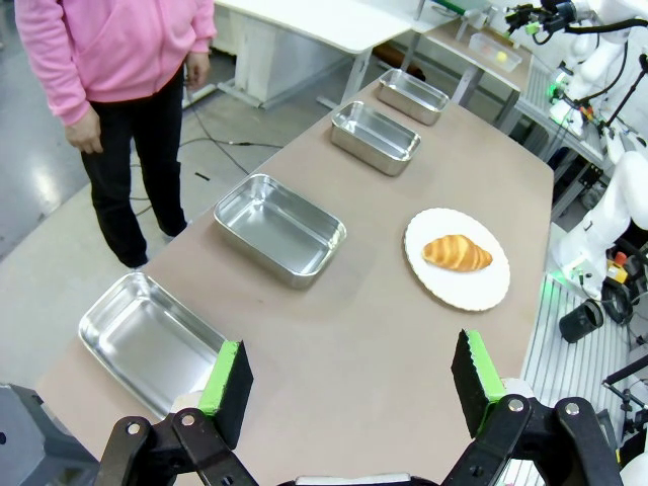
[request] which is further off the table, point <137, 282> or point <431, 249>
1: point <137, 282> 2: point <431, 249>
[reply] 1
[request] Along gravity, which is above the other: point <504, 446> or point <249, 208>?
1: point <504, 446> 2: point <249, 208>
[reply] 1
